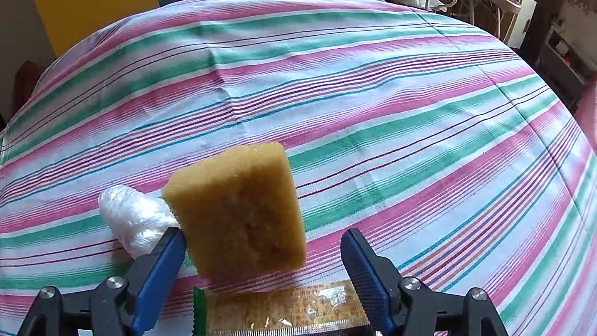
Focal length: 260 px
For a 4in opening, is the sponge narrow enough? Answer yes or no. Yes
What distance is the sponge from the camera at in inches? 4.3
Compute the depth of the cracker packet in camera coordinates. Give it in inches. 3.8
